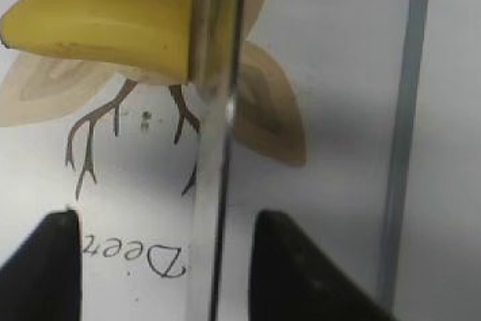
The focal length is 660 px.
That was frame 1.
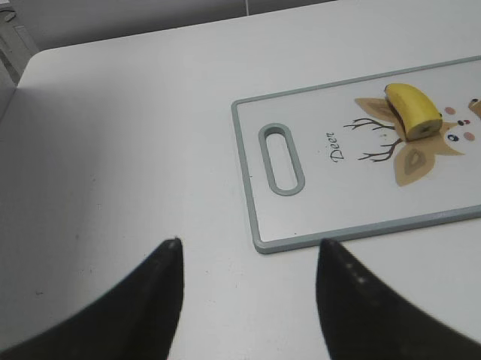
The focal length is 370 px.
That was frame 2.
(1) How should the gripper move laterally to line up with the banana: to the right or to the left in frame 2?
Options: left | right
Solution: right
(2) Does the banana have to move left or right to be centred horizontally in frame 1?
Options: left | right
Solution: right
